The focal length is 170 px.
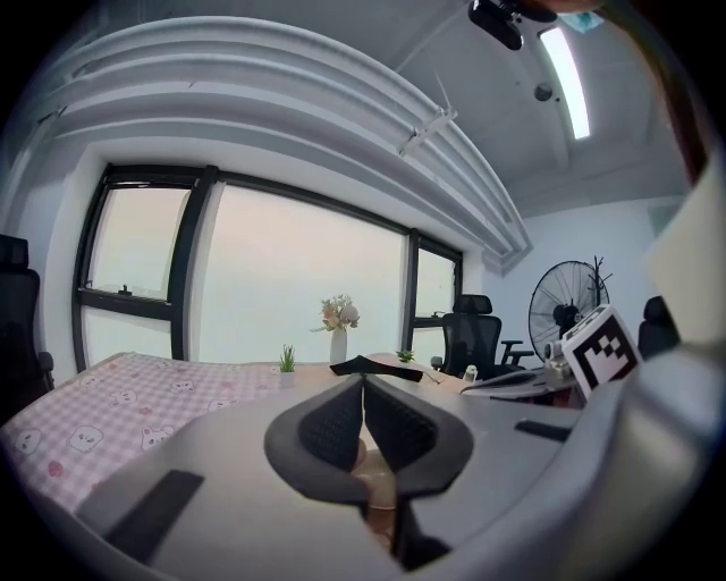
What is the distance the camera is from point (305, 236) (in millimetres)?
1145

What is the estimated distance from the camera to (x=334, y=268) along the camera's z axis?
125.0 centimetres

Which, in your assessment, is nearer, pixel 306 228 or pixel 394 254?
pixel 306 228

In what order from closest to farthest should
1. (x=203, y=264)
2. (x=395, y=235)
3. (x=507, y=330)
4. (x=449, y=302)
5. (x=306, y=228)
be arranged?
(x=203, y=264)
(x=306, y=228)
(x=395, y=235)
(x=449, y=302)
(x=507, y=330)

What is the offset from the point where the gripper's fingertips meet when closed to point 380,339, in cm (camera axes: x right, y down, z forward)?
(15.0, 38.3, 133.8)

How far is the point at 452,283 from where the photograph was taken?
1.978m

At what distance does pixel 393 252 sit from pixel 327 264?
647 mm

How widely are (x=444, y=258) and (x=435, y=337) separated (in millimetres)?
927

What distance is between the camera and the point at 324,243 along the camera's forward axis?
121.8 centimetres

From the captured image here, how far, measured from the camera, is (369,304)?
1.398 metres

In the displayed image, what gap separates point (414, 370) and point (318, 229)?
1089 mm

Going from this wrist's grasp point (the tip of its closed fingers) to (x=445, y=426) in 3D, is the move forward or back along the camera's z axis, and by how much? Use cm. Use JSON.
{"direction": "back", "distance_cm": 5.8}

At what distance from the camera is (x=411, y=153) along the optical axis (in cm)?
89.7

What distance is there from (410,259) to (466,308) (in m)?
0.680

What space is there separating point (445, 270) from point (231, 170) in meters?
2.190

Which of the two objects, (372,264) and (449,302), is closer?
(372,264)

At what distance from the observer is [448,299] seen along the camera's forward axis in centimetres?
194.1

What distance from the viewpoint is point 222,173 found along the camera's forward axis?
786mm

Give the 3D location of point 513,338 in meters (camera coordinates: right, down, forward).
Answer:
(2.329, 0.757, 2.085)

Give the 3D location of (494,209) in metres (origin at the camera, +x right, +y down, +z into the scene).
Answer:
(1.284, -0.786, 1.337)

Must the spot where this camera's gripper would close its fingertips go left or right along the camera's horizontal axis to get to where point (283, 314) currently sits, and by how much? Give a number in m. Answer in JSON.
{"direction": "left", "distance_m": 0.529}

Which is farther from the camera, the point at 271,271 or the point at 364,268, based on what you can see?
the point at 364,268

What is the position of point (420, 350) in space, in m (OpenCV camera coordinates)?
(0.600, 0.626, 1.669)

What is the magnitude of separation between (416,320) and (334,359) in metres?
1.115

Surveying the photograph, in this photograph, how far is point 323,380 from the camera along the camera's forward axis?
0.596 metres

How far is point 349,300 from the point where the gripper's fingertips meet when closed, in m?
0.642

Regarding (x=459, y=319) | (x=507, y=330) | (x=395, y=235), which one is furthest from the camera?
(x=507, y=330)
